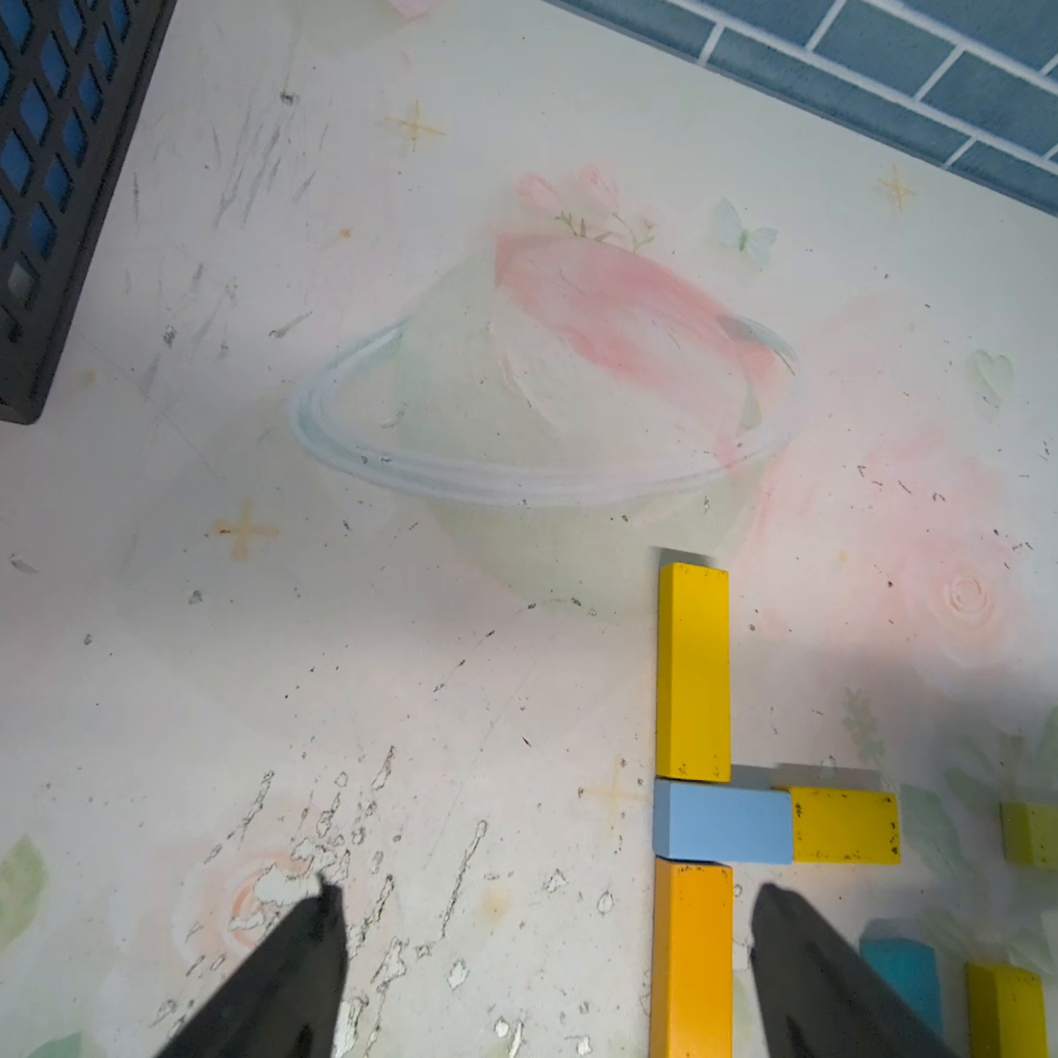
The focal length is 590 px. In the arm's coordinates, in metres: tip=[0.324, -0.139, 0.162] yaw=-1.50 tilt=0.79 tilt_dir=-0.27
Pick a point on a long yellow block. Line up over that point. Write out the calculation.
Long yellow block: at (693, 666)
Spot straight below the gripper: (429, 803)
Gap right in the image: about 0.112 m
Gap up in the image: about 0.050 m
Image right, in the arm's axes = (cos(yaw), sin(yaw)) = (cos(-1.50), sin(-1.50)) = (0.071, -0.997)
Image up, in the arm's axes = (-sin(yaw), cos(yaw)) = (0.997, 0.071)
Move = gap right * image right + gap up * image up = 0.112 * (0.071, -0.997) + 0.050 * (0.997, 0.071) = (0.058, -0.108) m
New position = tip + move = (0.324, -0.139) + (0.058, -0.108) = (0.382, -0.247) m
Length of the move = sqrt(0.058^2 + (-0.108)^2) = 0.123 m
Lined up to begin with (within 0.02 m)? 0.123 >= 0.02, so no
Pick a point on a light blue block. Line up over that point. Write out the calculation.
Light blue block: at (717, 824)
Spot straight below the gripper: (429, 803)
Gap right in the image: about 0.118 m
Gap up in the image: about -0.011 m
Image right, in the arm's axes = (cos(yaw), sin(yaw)) = (cos(-1.50), sin(-1.50)) = (0.071, -0.997)
Image up, in the arm's axes = (-sin(yaw), cos(yaw)) = (0.997, 0.071)
Move = gap right * image right + gap up * image up = 0.118 * (0.071, -0.997) + (-0.011) * (0.997, 0.071) = (-0.003, -0.118) m
New position = tip + move = (0.324, -0.139) + (-0.003, -0.118) = (0.321, -0.257) m
Length of the move = sqrt((-0.003)^2 + (-0.118)^2) = 0.118 m
Lined up to begin with (within 0.02 m)? 0.118 >= 0.02, so no
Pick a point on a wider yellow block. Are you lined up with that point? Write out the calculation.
Wider yellow block: at (1004, 994)
Spot straight below the gripper: (429, 803)
Gap right in the image: about 0.265 m
Gap up in the image: about -0.086 m
Image right, in the arm's axes = (cos(yaw), sin(yaw)) = (cos(-1.50), sin(-1.50)) = (0.071, -0.997)
Image up, in the arm's axes = (-sin(yaw), cos(yaw)) = (0.997, 0.071)
Move = gap right * image right + gap up * image up = 0.265 * (0.071, -0.997) + (-0.086) * (0.997, 0.071) = (-0.067, -0.270) m
New position = tip + move = (0.324, -0.139) + (-0.067, -0.270) = (0.257, -0.409) m
Length of the move = sqrt((-0.067)^2 + (-0.270)^2) = 0.278 m
Lined up (within 0.02 m)? 0.278 >= 0.02, so no
